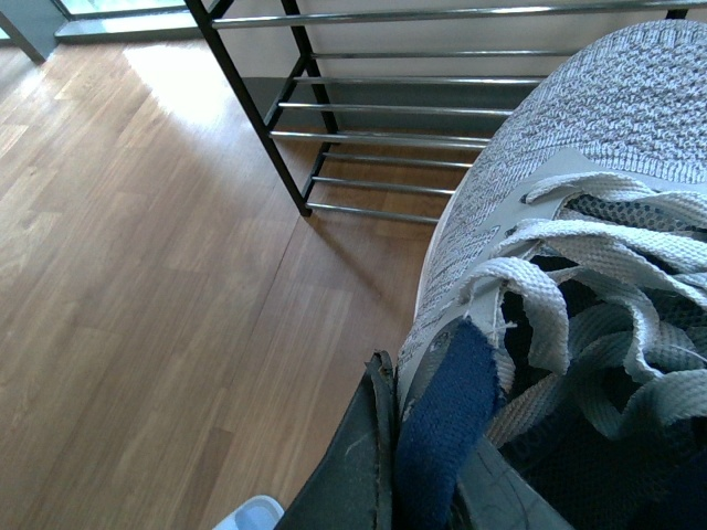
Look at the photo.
The estimated depth of the point at <166, 163> from the camera is 37.6 in.
In this image, the depth of the point at <598, 133> is roughly 4.5 in.
The distance between the camera and the point at <565, 127> comes out to 4.8 in.
The distance of the point at <166, 163> from the point at <51, 254> is about 11.7 in.
The distance between the lens and the point at <51, 254> is 35.2 in.
The distance between the lens and the point at <23, 346> is 30.8 in.
The depth of the point at <377, 296> is 26.1 in.
